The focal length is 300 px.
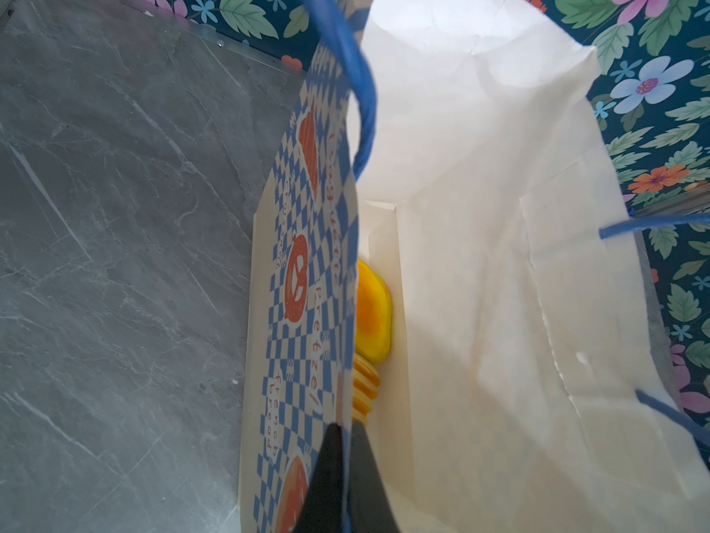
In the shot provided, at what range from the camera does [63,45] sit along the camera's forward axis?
0.33 metres

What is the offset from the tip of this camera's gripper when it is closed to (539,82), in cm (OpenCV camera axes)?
(10.5, -14.7, 7.3)

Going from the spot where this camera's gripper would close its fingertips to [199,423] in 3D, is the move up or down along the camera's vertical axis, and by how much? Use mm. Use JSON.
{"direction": "down", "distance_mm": 90}

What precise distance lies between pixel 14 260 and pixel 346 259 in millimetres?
351

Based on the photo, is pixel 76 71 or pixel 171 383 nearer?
pixel 171 383

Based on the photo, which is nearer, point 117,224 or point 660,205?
point 117,224

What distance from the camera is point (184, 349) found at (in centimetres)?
29.3

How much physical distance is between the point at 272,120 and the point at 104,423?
366 millimetres

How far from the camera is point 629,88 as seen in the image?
1.521 feet

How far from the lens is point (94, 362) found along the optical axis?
264 mm

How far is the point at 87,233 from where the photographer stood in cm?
28.9

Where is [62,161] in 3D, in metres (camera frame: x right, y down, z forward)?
(-0.299, -0.100, 0.298)

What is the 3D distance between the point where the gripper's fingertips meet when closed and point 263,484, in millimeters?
128

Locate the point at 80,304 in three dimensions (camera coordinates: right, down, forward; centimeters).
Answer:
(-25.6, 3.3, 27.2)

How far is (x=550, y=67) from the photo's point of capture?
16.0 centimetres

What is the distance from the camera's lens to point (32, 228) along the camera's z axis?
0.27 meters

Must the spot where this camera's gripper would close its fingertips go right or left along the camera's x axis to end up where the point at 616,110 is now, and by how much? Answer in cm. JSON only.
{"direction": "right", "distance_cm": 43.1}

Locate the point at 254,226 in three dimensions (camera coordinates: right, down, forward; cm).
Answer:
(-11.9, -4.4, 35.0)

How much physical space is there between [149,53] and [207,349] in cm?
35.1

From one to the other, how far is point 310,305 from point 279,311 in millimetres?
72

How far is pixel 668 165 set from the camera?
23.53 inches

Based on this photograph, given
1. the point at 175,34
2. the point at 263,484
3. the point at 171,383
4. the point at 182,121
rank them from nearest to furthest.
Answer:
the point at 263,484, the point at 171,383, the point at 182,121, the point at 175,34

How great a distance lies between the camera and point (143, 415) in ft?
0.88

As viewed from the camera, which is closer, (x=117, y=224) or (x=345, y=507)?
(x=345, y=507)

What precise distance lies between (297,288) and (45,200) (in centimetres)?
31.7

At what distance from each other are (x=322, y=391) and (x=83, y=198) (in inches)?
13.57

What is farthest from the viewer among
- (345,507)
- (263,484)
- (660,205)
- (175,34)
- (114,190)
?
(660,205)
